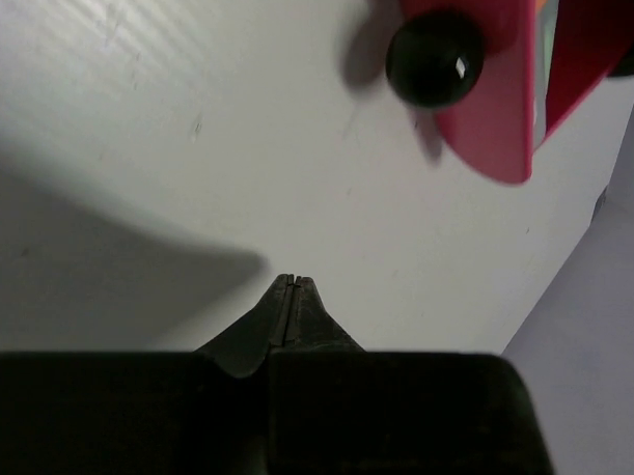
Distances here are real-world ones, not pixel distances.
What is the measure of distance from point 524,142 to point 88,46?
0.151m

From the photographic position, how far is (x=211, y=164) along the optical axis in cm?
12.1

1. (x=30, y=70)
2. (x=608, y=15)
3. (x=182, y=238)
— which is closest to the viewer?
(x=30, y=70)

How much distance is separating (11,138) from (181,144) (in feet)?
0.127

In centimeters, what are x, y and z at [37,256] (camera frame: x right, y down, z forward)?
(-6.9, 0.5, 9.9)

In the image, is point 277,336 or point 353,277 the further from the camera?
point 353,277

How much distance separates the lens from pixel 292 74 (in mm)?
126

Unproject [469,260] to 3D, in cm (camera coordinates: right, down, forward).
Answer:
(12.7, 1.9, 34.1)

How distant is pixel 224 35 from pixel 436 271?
235 mm

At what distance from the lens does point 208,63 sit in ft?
0.347

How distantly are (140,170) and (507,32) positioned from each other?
0.377 feet

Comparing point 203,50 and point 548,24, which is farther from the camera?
point 548,24

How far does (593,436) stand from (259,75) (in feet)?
2.748

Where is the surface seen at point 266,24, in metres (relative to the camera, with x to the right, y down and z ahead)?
(-0.014, -0.059, 0.112)

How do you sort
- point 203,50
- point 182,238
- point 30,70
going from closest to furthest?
point 30,70, point 203,50, point 182,238

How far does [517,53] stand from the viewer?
0.127m

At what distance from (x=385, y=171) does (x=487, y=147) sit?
46mm

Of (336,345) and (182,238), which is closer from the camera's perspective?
(336,345)

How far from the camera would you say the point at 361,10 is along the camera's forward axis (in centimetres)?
13.3

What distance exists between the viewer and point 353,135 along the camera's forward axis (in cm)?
16.0

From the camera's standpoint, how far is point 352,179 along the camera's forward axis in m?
0.174

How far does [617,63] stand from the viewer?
0.196m

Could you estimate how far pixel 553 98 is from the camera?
0.643 ft
